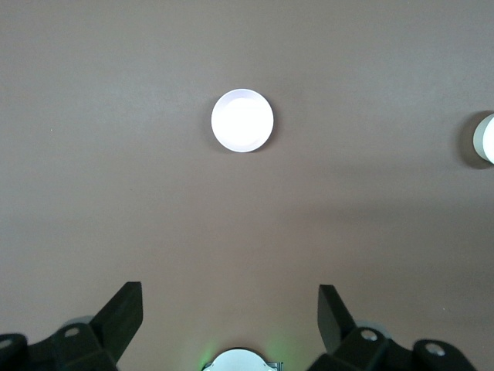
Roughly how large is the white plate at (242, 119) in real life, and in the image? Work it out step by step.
Physical span ≈ 12.3 cm
Edges: (242, 89), (242, 151)
Span in the image = 151 − 89 = 62 px
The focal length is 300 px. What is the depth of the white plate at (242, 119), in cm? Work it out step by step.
Depth = focal length × physical span / span in the image = 300 × 12.3 / 62 = 59.5 cm
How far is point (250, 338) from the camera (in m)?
0.72
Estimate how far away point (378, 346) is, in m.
0.10
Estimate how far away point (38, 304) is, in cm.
71.8
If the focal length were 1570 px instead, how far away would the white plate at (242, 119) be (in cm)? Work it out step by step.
Depth = focal length × physical span / span in the image = 1570 × 12.3 / 62 = 311.5 cm
